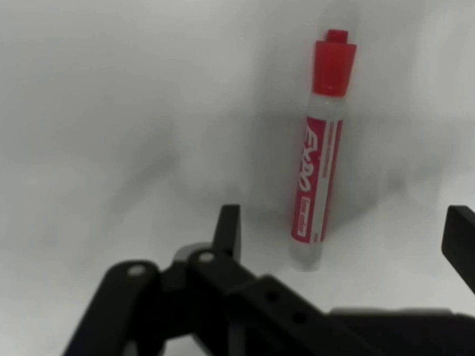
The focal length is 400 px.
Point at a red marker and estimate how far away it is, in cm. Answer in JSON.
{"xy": [318, 158], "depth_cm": 17.6}
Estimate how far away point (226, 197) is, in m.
0.199
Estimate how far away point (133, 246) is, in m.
0.201
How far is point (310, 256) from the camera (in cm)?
20.4
